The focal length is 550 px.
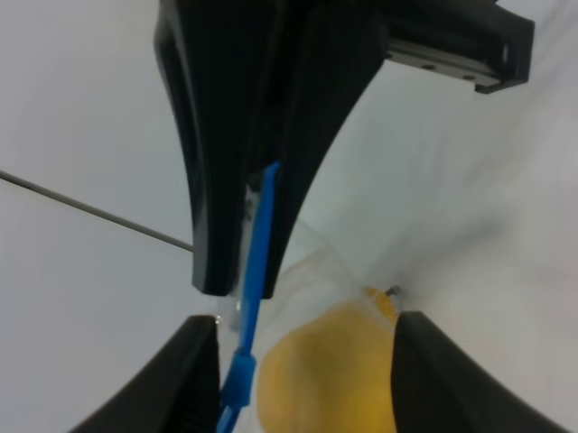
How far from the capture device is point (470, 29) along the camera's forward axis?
0.155m

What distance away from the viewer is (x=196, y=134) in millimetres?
132

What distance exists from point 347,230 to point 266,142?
317 mm

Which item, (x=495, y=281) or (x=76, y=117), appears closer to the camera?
(x=495, y=281)

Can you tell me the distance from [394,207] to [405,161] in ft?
0.128

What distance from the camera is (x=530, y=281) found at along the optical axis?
0.251 m

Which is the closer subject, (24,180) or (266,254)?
(266,254)

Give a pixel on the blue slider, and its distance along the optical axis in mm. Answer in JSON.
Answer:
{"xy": [237, 387], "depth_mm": 153}

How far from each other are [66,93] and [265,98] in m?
0.502

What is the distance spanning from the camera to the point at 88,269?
1.762 feet

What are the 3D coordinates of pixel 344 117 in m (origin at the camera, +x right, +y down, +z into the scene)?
(0.013, -0.026, 0.139)

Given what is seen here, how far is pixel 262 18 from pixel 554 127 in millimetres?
209

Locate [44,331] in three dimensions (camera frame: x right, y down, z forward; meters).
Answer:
(-0.227, 0.102, 0.504)

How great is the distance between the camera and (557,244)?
0.809 ft

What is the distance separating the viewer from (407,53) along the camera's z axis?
156 mm

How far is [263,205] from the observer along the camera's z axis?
0.137 meters

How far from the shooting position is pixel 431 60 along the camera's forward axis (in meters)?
0.160

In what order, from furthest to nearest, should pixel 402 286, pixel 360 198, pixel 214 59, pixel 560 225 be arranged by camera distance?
pixel 360 198 > pixel 402 286 > pixel 560 225 > pixel 214 59
